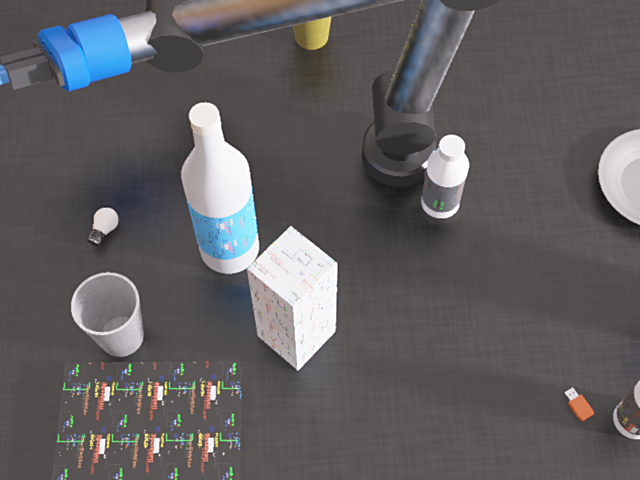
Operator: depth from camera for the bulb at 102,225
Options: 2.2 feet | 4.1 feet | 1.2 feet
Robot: 4.1 feet
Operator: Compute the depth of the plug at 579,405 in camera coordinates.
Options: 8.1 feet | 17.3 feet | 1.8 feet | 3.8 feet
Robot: 3.8 feet
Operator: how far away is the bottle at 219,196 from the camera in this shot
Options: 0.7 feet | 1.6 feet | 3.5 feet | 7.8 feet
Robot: 3.5 feet
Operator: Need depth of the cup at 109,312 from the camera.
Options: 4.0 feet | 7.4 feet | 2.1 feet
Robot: 4.0 feet
